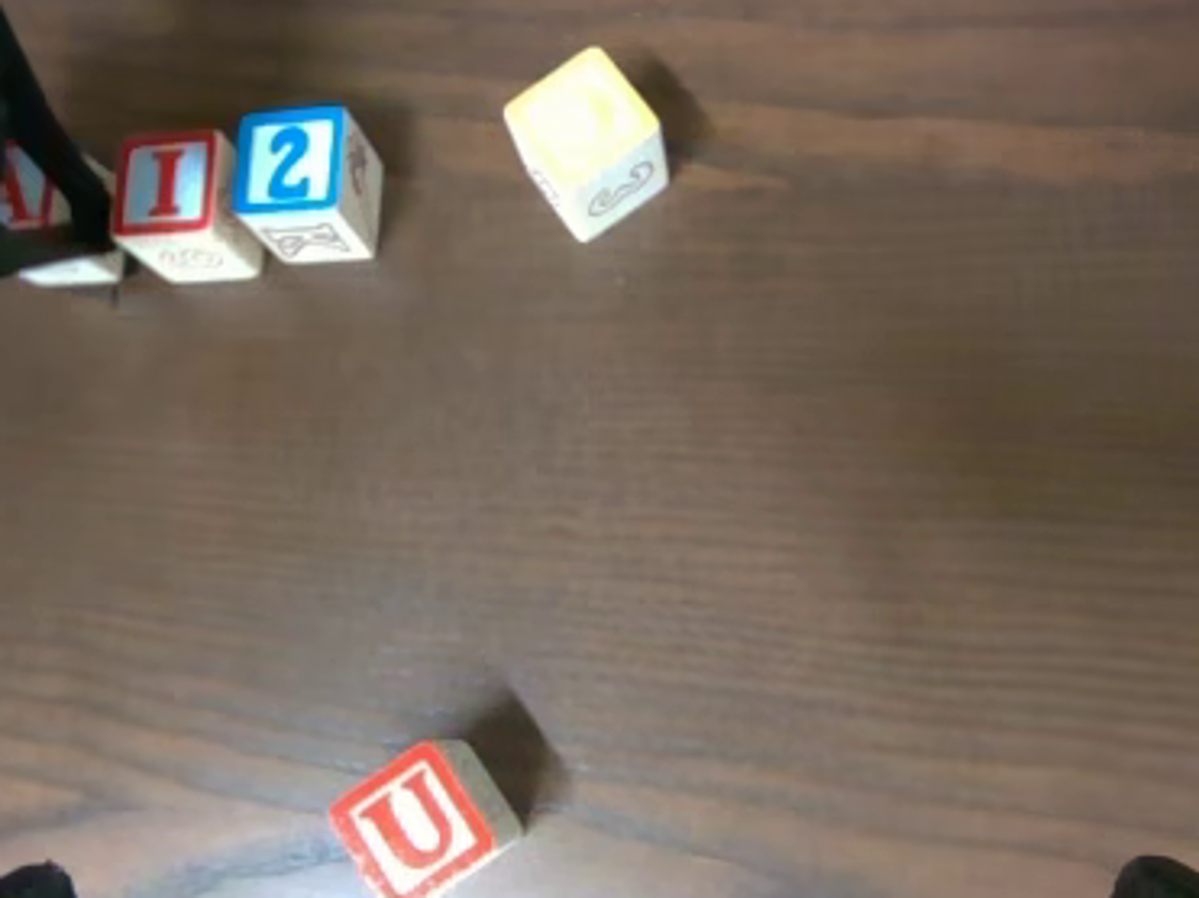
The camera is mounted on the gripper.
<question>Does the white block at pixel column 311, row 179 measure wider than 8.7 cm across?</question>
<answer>No.</answer>
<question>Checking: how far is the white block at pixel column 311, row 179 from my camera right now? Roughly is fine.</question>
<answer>About 27 cm from the camera.</answer>
